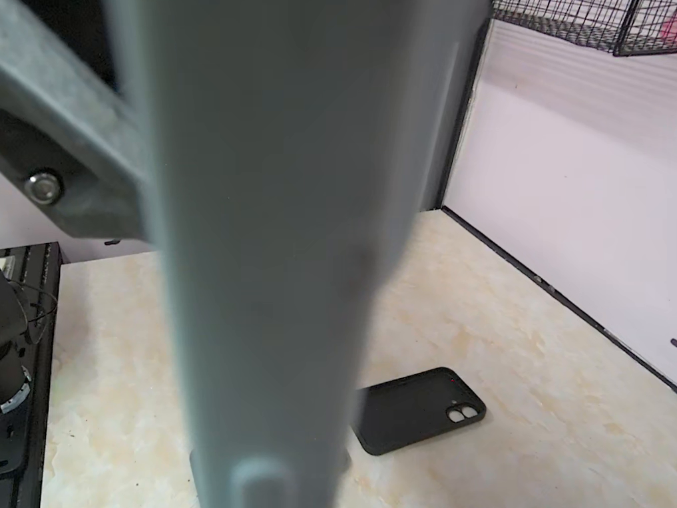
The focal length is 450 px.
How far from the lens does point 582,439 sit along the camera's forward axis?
1.692ft

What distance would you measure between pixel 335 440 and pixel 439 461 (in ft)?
1.51

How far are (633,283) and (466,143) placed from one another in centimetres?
36.6

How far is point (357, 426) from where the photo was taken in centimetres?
47.4

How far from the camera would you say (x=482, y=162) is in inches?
34.86

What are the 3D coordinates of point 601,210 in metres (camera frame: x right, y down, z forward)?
(0.360, -0.055, 0.707)

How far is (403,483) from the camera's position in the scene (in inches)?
17.10

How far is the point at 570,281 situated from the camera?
0.76 meters

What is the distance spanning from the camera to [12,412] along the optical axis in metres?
0.41

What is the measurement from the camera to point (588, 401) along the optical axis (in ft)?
1.84

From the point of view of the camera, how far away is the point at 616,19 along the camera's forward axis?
64.3cm

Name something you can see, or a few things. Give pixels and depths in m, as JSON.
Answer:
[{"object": "case", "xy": [409, 414], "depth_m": 0.499}]

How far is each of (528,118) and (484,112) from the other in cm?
9.4

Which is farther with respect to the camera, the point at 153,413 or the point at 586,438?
the point at 586,438

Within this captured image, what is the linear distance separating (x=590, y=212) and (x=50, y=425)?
754 mm

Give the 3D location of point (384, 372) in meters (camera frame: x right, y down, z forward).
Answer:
(0.050, 0.135, 0.552)

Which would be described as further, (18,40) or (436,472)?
(436,472)
